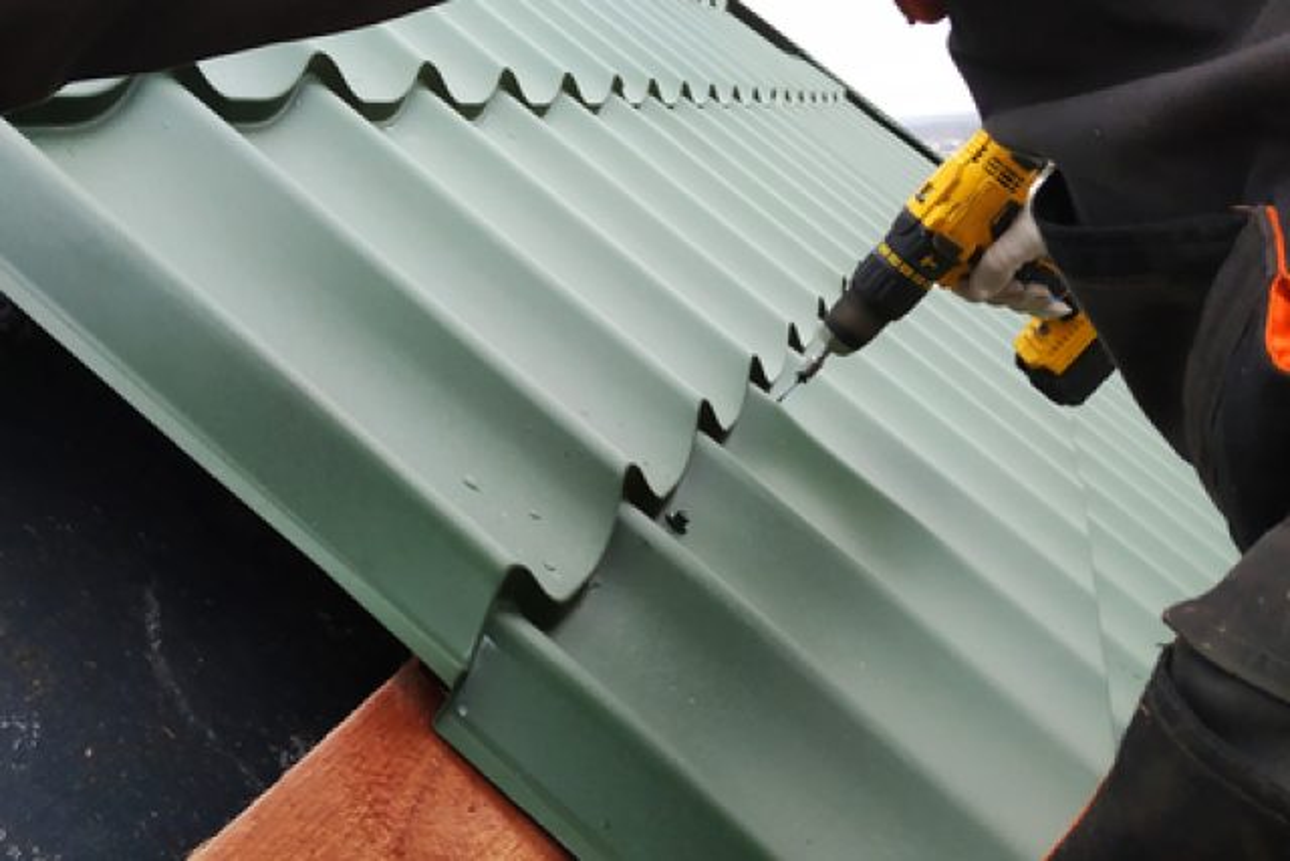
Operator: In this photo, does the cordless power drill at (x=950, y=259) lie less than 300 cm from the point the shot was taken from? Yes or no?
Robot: yes
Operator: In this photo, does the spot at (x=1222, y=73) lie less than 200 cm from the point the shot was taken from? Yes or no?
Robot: yes
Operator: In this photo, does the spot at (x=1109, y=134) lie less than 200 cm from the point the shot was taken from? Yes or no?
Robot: yes
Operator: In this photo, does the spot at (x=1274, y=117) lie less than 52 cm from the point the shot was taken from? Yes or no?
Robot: no
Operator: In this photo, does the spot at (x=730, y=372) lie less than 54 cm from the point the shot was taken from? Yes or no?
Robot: no
